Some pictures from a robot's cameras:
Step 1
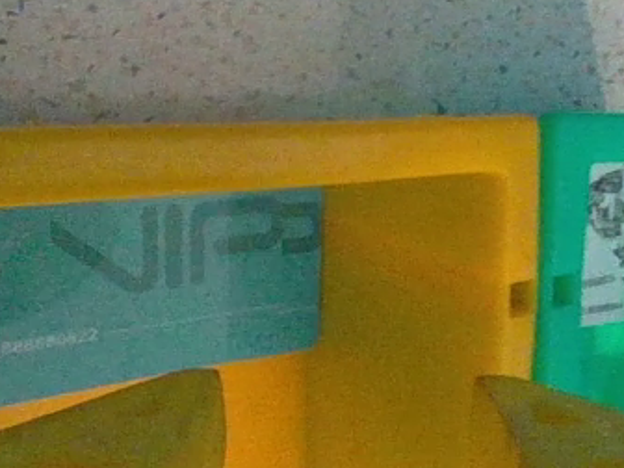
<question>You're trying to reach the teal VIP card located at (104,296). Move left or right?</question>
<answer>To grasp the teal VIP card located at (104,296), the jaws have to slide left.</answer>
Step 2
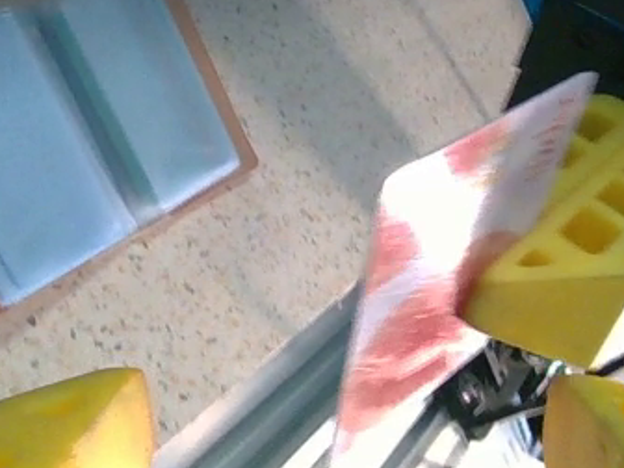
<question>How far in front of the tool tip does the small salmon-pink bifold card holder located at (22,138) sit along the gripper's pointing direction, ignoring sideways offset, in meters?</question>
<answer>The approach depth from the fingertips to the small salmon-pink bifold card holder located at (22,138) is about 0.16 meters.</answer>
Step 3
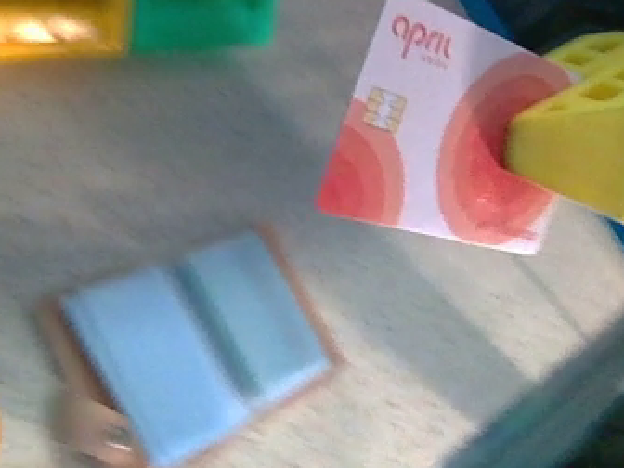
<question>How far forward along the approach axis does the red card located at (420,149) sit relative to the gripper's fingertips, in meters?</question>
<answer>Looking down the gripper's axis, the fingertips are behind the red card located at (420,149) by 0.09 meters.</answer>
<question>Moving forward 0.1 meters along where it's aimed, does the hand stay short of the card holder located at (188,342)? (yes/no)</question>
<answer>Yes.</answer>
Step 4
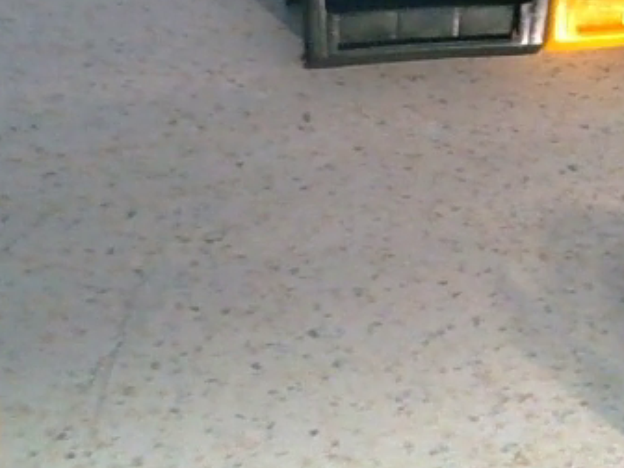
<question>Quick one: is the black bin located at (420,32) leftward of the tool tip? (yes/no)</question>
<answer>No.</answer>
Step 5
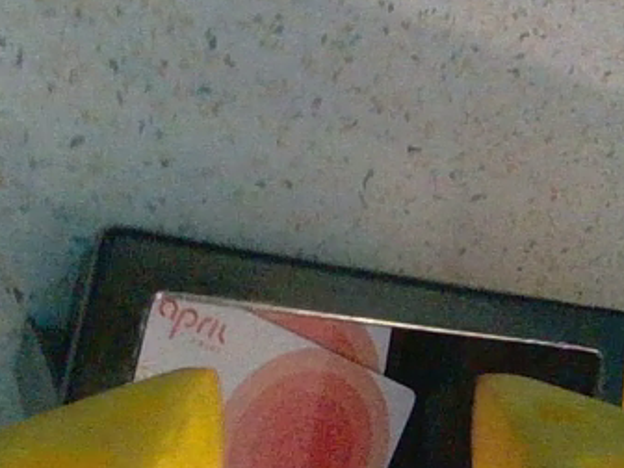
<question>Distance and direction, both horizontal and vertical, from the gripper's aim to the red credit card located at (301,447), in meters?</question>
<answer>Centering the claw on the red credit card located at (301,447) means moving it 0.01 meters left and 0.09 meters down.</answer>
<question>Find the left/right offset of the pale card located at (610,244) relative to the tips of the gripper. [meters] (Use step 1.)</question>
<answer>The TCP must translate sideways to align with the pale card located at (610,244), by 0.09 meters right.</answer>
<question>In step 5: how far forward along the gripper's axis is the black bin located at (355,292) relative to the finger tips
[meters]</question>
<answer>The forward offset of the black bin located at (355,292) from the gripper's fingertips along the gripper's pointing direction is 0.05 meters.</answer>
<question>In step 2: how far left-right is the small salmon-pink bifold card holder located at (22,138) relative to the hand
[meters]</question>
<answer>The lateral offset of the small salmon-pink bifold card holder located at (22,138) from the gripper fingertips is 0.11 meters left.</answer>
